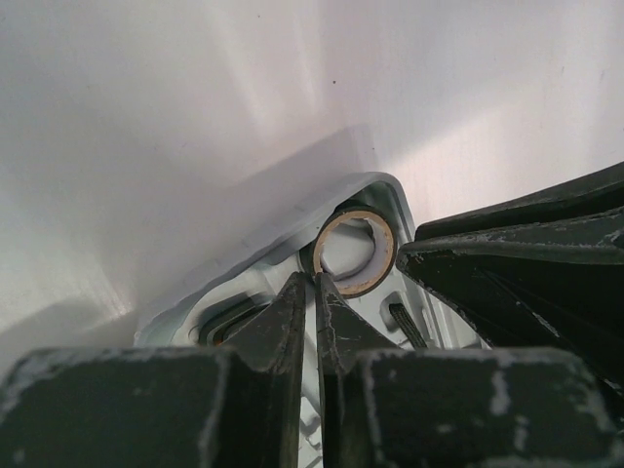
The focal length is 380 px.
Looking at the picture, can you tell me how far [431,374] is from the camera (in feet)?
0.107

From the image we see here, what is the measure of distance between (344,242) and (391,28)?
0.310ft

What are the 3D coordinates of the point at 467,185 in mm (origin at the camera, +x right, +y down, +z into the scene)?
(87, -28, 215)

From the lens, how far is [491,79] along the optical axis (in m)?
0.201

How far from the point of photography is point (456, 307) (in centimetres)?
13.5

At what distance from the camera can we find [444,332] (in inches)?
8.05

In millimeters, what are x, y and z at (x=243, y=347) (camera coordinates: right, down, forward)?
(-15, 23, 78)

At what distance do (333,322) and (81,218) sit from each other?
93mm

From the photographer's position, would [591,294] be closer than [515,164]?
Yes

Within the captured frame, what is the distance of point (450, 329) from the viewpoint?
20.3cm

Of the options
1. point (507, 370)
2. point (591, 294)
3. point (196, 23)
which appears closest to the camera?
point (507, 370)

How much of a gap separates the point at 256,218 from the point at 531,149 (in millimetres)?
183

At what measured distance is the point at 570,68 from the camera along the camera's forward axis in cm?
23.1

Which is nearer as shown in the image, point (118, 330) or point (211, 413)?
point (211, 413)

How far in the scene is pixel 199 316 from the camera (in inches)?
5.97

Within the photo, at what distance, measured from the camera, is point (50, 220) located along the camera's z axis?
121 mm

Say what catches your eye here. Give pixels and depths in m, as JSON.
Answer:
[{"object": "roll", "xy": [355, 251], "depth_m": 0.170}]
